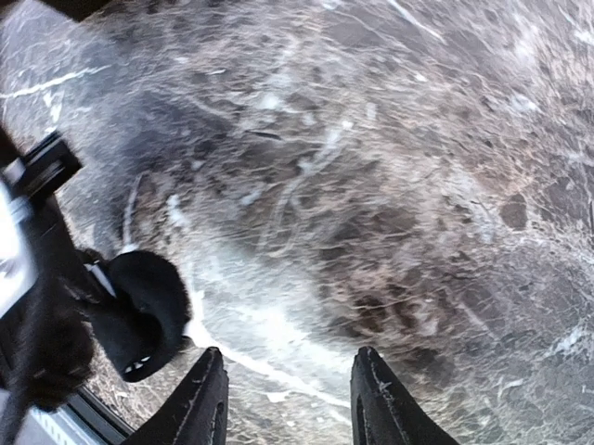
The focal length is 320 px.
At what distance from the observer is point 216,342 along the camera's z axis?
16.5 cm

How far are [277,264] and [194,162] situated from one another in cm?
7.3

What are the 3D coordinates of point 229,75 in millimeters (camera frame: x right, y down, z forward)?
(-33, -82, 164)

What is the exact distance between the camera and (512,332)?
0.402 ft

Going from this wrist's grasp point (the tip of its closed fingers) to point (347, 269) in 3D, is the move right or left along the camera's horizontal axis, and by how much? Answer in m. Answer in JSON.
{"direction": "right", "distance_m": 0.027}

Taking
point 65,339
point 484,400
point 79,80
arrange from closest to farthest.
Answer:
point 65,339 < point 484,400 < point 79,80

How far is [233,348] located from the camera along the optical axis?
0.531 feet

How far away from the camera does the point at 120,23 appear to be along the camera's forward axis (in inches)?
7.54

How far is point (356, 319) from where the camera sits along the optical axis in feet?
0.473

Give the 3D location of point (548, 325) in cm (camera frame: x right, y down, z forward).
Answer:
(13.0, 5.2, 11.7)

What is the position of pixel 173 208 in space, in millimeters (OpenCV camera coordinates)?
(-65, -8, 172)

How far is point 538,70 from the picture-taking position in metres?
0.117

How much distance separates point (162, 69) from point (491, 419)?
282mm

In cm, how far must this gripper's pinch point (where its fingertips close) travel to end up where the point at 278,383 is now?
7.0

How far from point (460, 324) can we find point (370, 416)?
8.5cm

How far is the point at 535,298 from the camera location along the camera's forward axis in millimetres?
120

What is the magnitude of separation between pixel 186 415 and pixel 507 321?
144mm

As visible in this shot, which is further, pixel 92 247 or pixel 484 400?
pixel 92 247

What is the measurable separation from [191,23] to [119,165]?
0.341 ft

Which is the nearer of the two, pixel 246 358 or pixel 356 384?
pixel 356 384

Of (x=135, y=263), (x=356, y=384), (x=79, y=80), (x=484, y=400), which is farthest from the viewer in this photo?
(x=79, y=80)

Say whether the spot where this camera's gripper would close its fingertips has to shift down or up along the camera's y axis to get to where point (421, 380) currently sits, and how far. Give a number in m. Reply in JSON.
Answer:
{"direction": "down", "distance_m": 0.027}

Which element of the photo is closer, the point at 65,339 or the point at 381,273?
the point at 65,339

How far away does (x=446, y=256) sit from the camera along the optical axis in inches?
5.24

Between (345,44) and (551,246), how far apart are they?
146mm

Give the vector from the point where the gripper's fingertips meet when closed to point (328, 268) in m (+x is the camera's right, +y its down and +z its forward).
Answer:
(0.018, -0.030, 0.055)

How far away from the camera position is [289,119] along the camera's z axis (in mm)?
154
